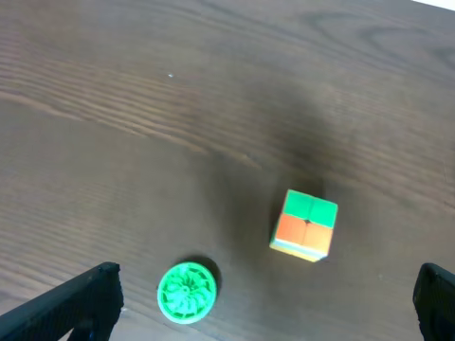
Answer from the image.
In this picture, how far from the camera is the green disc at (187, 293)?

About 273 millimetres.

will need to grip the green disc at (187, 293), how wide is it

About 52 millimetres.

